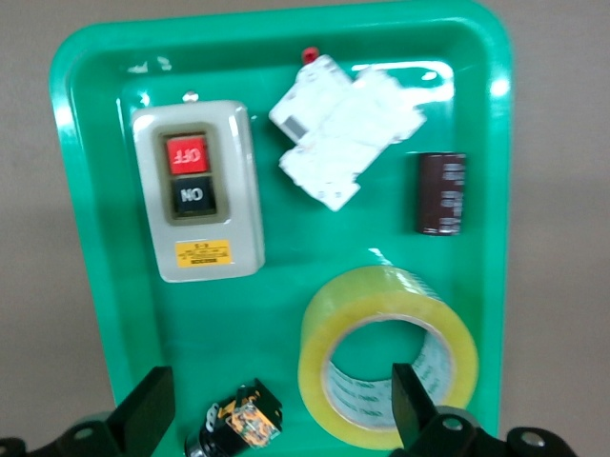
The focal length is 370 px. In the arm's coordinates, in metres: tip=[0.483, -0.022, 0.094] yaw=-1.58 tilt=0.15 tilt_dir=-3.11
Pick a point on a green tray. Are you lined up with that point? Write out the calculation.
Green tray: at (225, 332)
Where the gripper would land: (292, 286)
Offset right in the image ≈ -0.050 m
Offset up in the image ≈ -0.034 m
Image right, in the arm's axes = (cos(yaw), sin(yaw)) = (cos(-1.58), sin(-1.58)) = (-0.009, -1.000)
Image up, in the arm's axes = (-sin(yaw), cos(yaw)) = (1.000, -0.009)
Move = offset right × image right + offset up × image up = -0.050 × (-0.009, -1.000) + (-0.034) × (1.000, -0.009) = (-0.034, 0.050) m
Goal = tip + move = (0.483, -0.022) + (-0.034, 0.050) = (0.449, 0.028) m
Length of the move = √((-0.034)² + 0.050²) = 0.060 m
Lined up (within 0.02 m)? 0.060 ≥ 0.02, so no
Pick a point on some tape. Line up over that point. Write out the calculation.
Tape: at (353, 408)
Where the gripper would land: (292, 286)
Offset right in the image ≈ 0.040 m
Offset up in the image ≈ -0.074 m
Image right, in the arm's axes = (cos(yaw), sin(yaw)) = (cos(-1.58), sin(-1.58)) = (-0.009, -1.000)
Image up, in the arm's axes = (-sin(yaw), cos(yaw)) = (1.000, -0.009)
Move = offset right × image right + offset up × image up = 0.040 × (-0.009, -1.000) + (-0.074) × (1.000, -0.009) = (-0.074, -0.039) m
Goal = tip + move = (0.483, -0.022) + (-0.074, -0.039) = (0.409, -0.061) m
Length of the move = √((-0.074)² + (-0.039)²) = 0.084 m
Lined up before moving (within 0.02 m)? 0.084 ≥ 0.02, so no
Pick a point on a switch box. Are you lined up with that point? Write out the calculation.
Switch box: at (193, 147)
Where the gripper would land: (292, 286)
Offset right in the image ≈ -0.046 m
Offset up in the image ≈ 0.099 m
Image right, in the arm's axes = (cos(yaw), sin(yaw)) = (cos(-1.58), sin(-1.58)) = (-0.009, -1.000)
Image up, in the arm's axes = (-sin(yaw), cos(yaw)) = (1.000, -0.009)
Move = offset right × image right + offset up × image up = -0.046 × (-0.009, -1.000) + 0.099 × (1.000, -0.009) = (0.099, 0.045) m
Goal = tip + move = (0.483, -0.022) + (0.099, 0.045) = (0.582, 0.023) m
Length of the move = √(0.099² + 0.045²) = 0.109 m
Lined up (within 0.02 m)? 0.109 ≥ 0.02, so no
